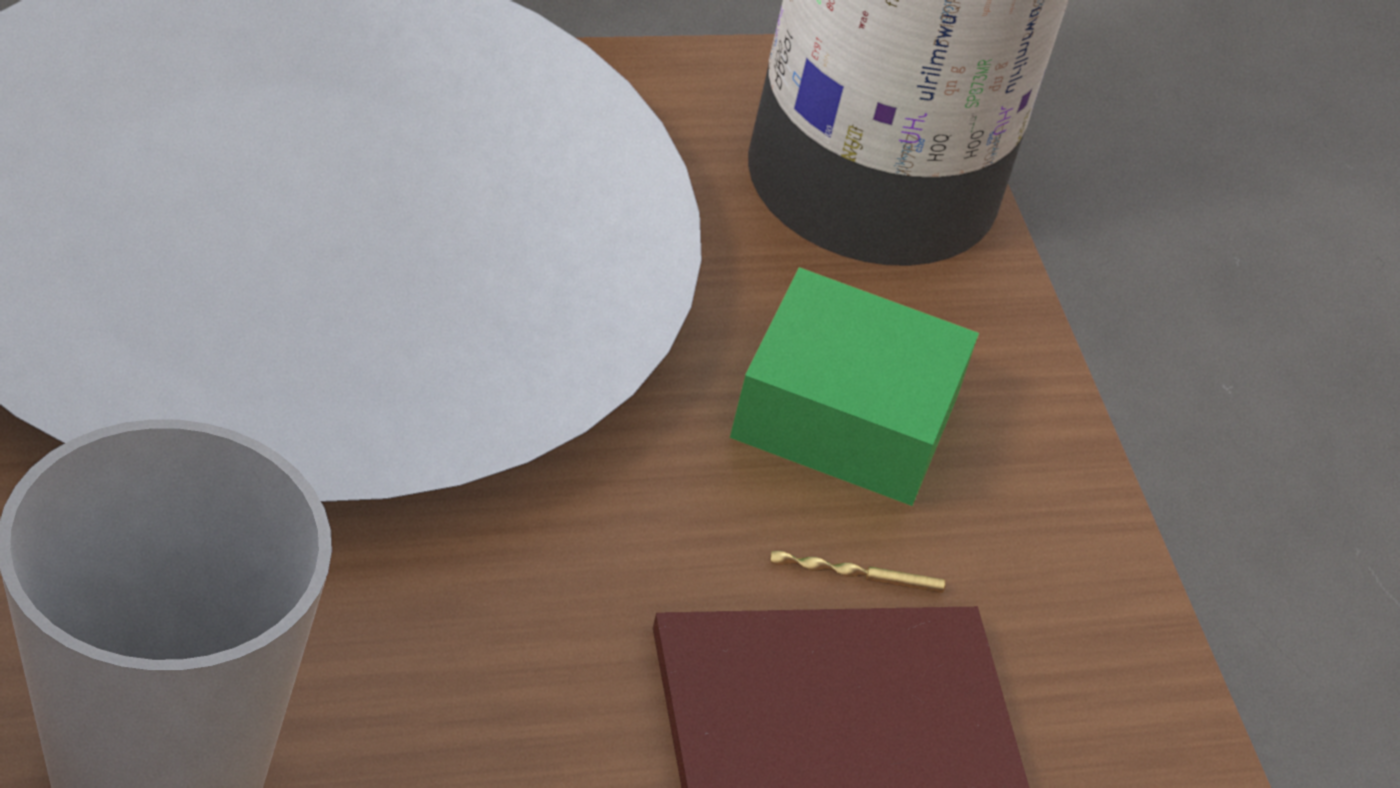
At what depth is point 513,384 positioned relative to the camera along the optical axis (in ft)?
2.685

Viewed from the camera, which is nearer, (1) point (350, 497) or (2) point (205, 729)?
(2) point (205, 729)

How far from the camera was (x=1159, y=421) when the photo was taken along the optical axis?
869 millimetres

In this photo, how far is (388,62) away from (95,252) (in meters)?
0.131

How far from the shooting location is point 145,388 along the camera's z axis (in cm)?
79.6

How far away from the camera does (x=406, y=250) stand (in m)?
0.860

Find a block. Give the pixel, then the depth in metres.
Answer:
(853, 386), 0.817 metres

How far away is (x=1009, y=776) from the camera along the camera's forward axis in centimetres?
75.1

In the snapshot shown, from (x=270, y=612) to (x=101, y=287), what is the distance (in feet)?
0.580

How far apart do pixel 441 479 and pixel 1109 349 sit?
24.1cm

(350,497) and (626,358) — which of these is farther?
(626,358)

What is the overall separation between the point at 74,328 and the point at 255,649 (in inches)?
8.46

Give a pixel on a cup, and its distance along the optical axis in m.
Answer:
(162, 586), 0.703 m

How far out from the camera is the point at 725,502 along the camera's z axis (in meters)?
0.814

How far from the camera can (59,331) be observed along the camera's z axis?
0.805 m

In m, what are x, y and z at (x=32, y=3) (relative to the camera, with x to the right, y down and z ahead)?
(-0.218, -0.127, 0.886)

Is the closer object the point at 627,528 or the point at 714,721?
the point at 714,721

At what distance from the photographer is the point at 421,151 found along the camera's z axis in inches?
35.18

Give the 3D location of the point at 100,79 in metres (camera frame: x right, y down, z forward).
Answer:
(-0.195, -0.102, 0.884)
